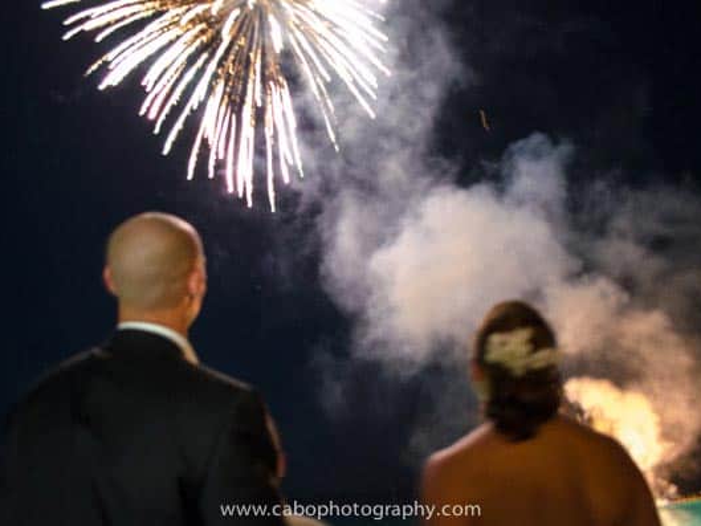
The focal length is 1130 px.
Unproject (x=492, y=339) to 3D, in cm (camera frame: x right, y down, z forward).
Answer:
(48, 26, 379)

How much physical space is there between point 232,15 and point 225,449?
25.3 feet

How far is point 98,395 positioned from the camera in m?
3.16

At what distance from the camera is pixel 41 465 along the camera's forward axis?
3135mm

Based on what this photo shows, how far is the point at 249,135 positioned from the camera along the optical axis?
10618mm

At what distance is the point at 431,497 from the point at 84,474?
130 cm

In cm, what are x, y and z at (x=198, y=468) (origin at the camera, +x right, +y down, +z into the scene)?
(-41, 56, 306)

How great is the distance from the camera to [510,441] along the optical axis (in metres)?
3.81

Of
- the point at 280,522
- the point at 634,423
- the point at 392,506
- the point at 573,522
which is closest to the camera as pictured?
the point at 280,522

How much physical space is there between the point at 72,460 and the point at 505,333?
4.84 feet

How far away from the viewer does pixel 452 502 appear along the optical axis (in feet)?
12.5

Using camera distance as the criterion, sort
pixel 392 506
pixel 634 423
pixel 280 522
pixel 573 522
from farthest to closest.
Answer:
pixel 634 423
pixel 392 506
pixel 573 522
pixel 280 522

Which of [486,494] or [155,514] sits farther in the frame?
[486,494]

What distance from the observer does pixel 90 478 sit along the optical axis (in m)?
3.10

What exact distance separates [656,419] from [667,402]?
681 millimetres

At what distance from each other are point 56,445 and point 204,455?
1.41 feet

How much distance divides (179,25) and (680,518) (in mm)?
20900

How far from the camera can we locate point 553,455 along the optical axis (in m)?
3.74

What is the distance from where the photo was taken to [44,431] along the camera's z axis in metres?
3.16

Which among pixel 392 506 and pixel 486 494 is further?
pixel 392 506

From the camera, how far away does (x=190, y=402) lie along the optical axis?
3102 millimetres

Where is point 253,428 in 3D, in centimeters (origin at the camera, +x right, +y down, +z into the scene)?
(-26, 45, 308)

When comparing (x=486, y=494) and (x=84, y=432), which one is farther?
(x=486, y=494)
